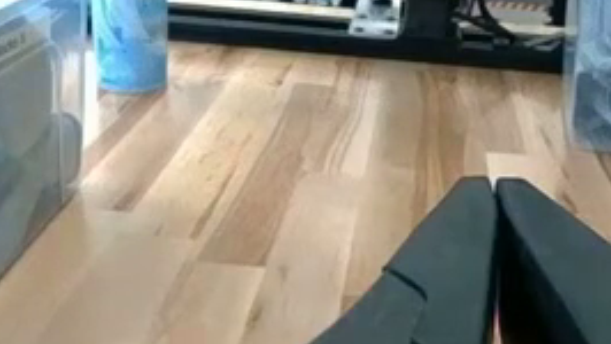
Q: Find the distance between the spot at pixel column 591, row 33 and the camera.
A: 0.543 meters.
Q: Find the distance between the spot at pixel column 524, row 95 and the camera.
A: 0.676 meters.
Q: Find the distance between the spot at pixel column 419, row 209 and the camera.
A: 0.485 meters.
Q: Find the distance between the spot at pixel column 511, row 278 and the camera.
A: 0.086 meters.
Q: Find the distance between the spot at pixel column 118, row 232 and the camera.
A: 0.458 meters.
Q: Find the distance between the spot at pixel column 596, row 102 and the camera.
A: 0.563 meters.
